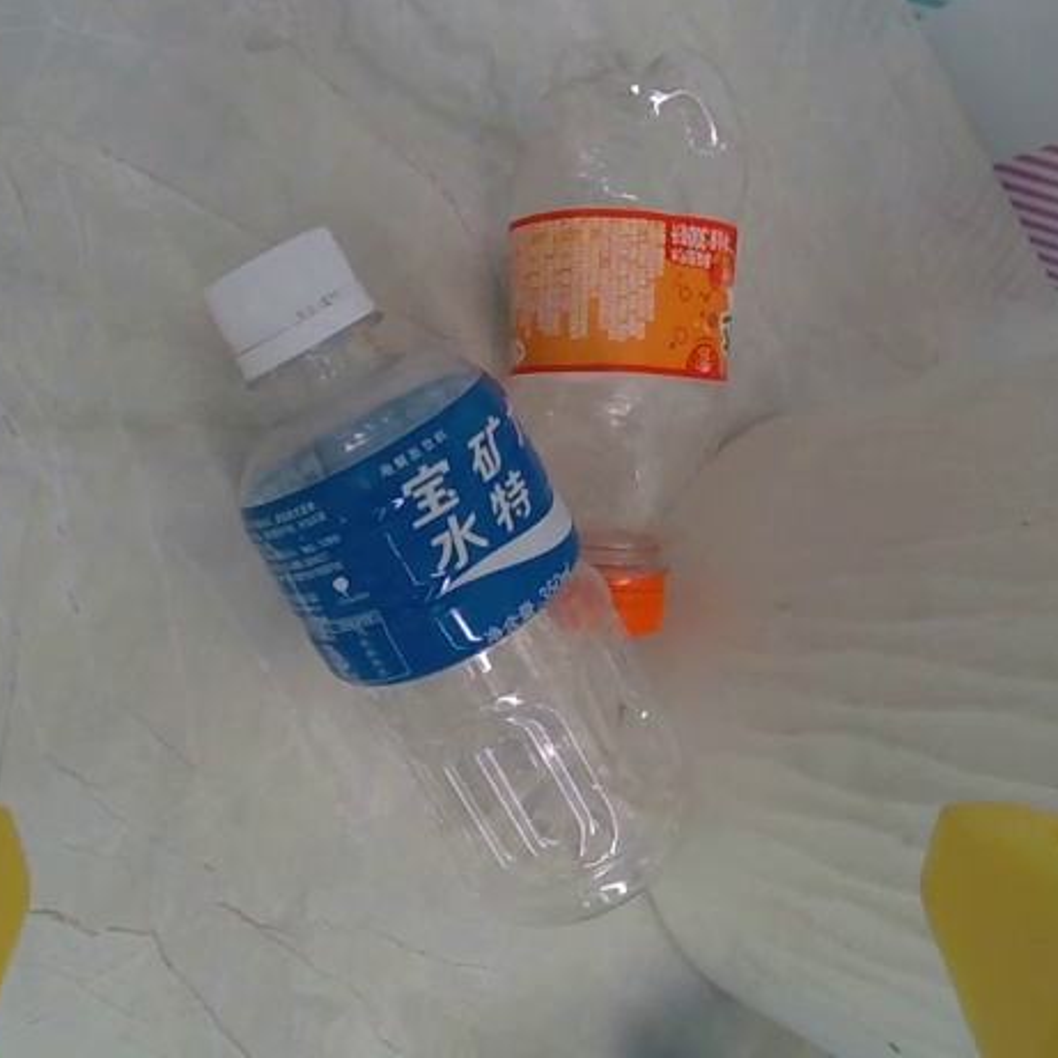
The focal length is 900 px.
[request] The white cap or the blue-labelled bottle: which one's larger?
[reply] the blue-labelled bottle
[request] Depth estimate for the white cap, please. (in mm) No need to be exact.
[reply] approx. 177 mm
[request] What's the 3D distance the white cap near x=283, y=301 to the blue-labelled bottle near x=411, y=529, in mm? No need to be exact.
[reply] approx. 52 mm
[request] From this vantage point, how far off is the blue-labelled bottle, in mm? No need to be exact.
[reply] approx. 172 mm
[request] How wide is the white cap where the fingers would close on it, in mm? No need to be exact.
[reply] approx. 20 mm
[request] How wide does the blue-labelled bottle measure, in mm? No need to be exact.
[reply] approx. 60 mm
